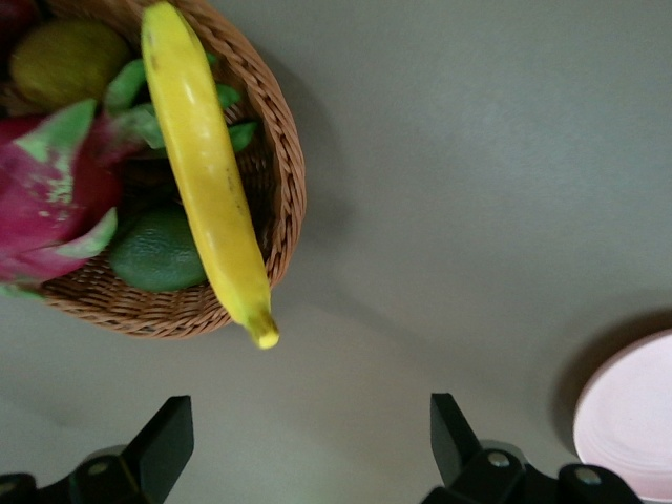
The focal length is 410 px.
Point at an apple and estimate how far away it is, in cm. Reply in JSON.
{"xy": [19, 23], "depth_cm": 26.1}
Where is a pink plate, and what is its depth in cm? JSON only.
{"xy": [624, 406], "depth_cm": 37.3}
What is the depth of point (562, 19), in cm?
27.0
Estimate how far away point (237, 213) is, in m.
0.24
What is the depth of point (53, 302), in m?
0.30
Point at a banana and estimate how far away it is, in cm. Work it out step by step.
Location: (181, 81)
Edges: (177, 185), (238, 168)
Size in the image = √((238 − 177)² + (185 − 168)²) = 63 px
Real size ≈ 3.6 cm
Distance from the camera = focal length × real size / size in the image = 410 × 3.6 / 63 = 23.4 cm
